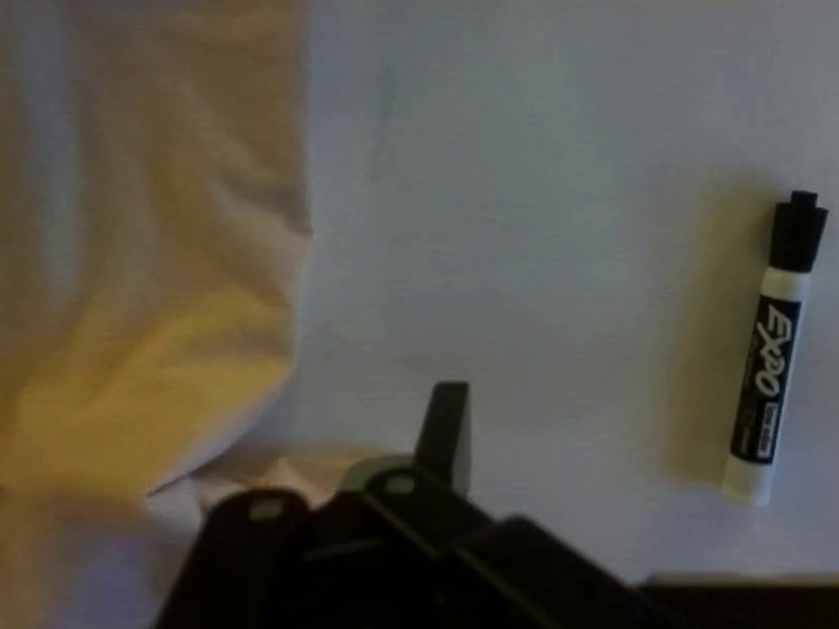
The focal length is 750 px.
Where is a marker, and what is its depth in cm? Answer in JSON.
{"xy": [797, 216], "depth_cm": 27.1}
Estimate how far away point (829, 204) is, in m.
0.282
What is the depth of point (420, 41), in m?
0.254
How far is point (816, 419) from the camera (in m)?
0.307
